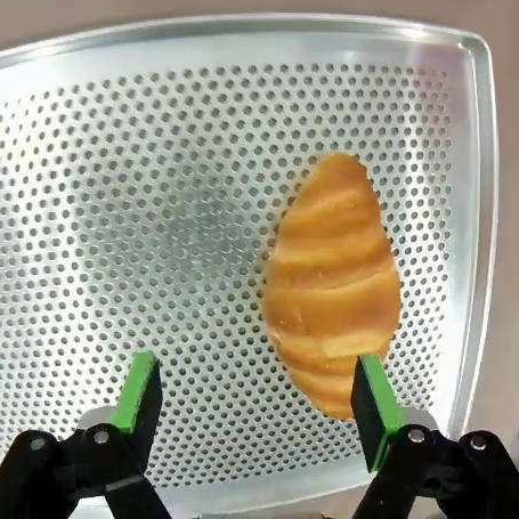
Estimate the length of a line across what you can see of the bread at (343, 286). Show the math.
True size ≈ 6.6 cm
Edge pixels: (266, 274), (399, 295)
Size in the image = √((399 - 266)² + (295 - 274)²) = 135 px
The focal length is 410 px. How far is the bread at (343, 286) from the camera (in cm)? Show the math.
Depth = focal length × true size / size in the image = 410 × 6.6 / 135 = 20.0 cm
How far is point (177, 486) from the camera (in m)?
0.252
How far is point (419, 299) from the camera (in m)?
0.244
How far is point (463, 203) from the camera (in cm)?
23.3
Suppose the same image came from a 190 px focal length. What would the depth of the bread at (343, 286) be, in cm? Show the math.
Depth = focal length × true size / size in the image = 190 × 6.6 / 135 = 9.3 cm
